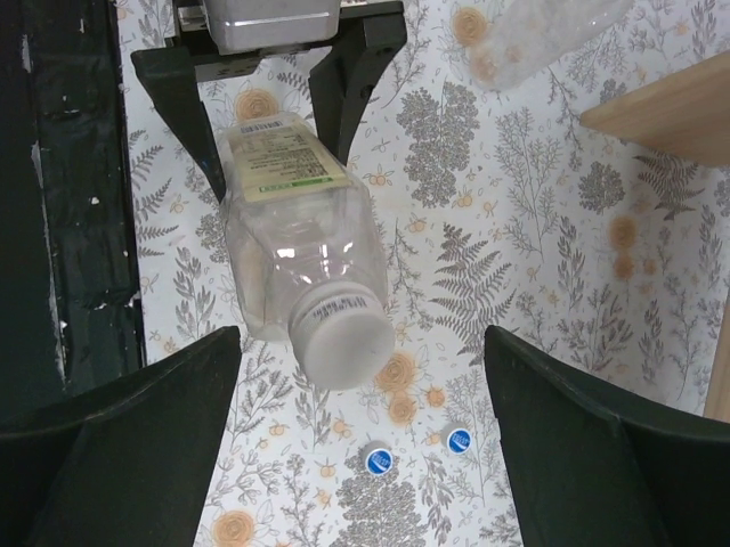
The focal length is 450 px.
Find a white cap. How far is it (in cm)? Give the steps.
Position in the image: (340, 329)
Opposite edges: (295, 356), (383, 312)
Apparent size = sqrt((383 - 295)^2 + (356 - 312)^2) = 98 px
Actual size ≈ 3.7 cm
Depth = focal length * actual size / apparent size = 450 * 3.7 / 98 = 17.0 cm
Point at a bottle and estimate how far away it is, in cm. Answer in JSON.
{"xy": [302, 242], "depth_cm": 19.3}
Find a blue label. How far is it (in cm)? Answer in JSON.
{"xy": [460, 439], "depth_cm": 47.0}
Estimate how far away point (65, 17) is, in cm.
37.9
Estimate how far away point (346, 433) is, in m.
0.456
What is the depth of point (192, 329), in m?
0.416
